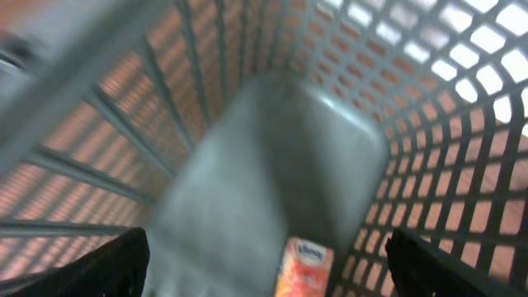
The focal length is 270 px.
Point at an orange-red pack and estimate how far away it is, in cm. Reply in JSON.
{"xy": [303, 276], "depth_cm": 30.1}
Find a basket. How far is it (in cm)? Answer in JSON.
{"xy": [138, 70], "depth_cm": 15.5}
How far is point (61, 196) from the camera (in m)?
0.15
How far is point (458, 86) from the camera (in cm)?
28.5
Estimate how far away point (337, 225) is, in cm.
35.1
